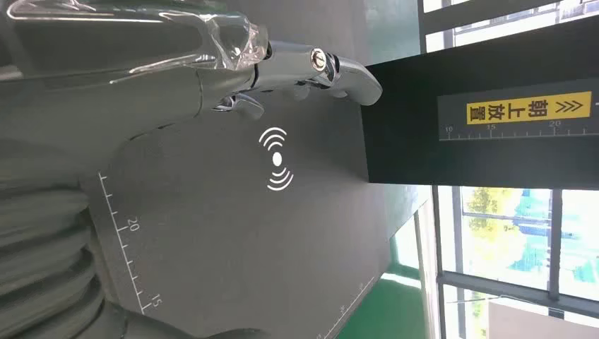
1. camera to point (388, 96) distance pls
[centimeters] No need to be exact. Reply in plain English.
Roughly 33 cm.
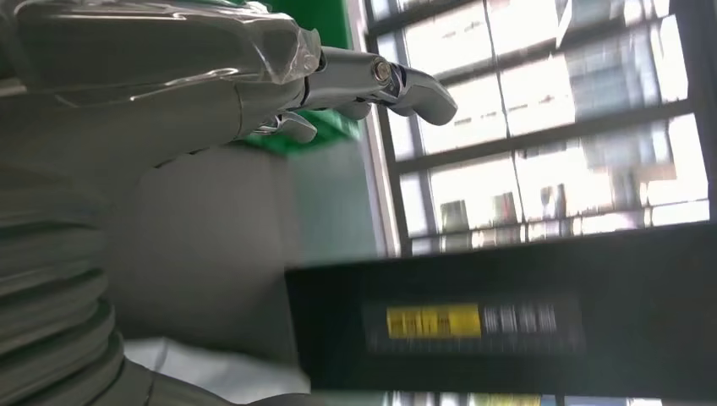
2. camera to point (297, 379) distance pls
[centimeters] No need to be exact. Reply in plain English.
Roughly 38 cm.
